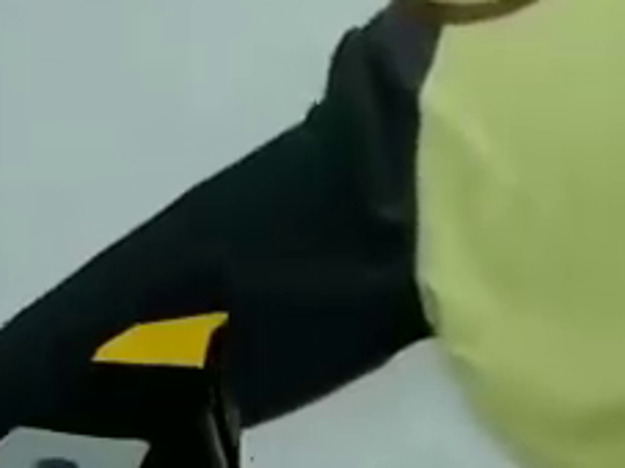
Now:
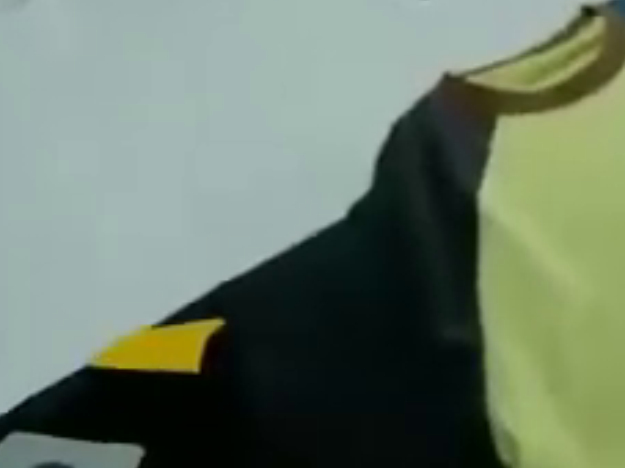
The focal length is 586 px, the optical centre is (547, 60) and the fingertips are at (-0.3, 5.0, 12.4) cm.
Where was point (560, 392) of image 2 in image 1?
[487, 262]
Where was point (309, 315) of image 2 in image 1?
[267, 206]
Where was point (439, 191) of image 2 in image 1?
[381, 88]
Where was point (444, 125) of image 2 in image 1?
[391, 34]
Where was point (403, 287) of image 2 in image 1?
[346, 175]
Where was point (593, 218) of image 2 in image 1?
[530, 113]
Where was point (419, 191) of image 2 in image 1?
[364, 88]
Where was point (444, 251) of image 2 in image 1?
[383, 140]
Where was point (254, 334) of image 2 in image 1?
[218, 227]
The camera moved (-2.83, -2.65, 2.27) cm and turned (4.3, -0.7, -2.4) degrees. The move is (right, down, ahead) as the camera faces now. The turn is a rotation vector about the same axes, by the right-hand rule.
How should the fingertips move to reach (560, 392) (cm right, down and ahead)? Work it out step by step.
Match in image 1: (487, 262)
Lens distortion: too large to triangulate
Estimated depth ~ 18.4 cm
Right of the camera ~ 0.5 cm
Down from the camera ~ 11.8 cm
From the fingertips = (right, down, depth) - fingertips = (0.5, 11.8, 18.4) - (-0.3, 5.0, 12.4) = (0.8, 6.8, 6.0) cm
Between the fingers? no
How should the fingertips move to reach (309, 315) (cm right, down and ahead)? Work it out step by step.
Match in image 1: (267, 206)
Lens distortion: too large to triangulate
Estimated depth ~ 21.1 cm
Right of the camera ~ -9.8 cm
Down from the camera ~ 10.5 cm
From the fingertips = (right, down, depth) - fingertips = (-9.8, 10.5, 21.1) - (-0.3, 5.0, 12.4) = (-9.5, 5.5, 8.7) cm
Between the fingers? no
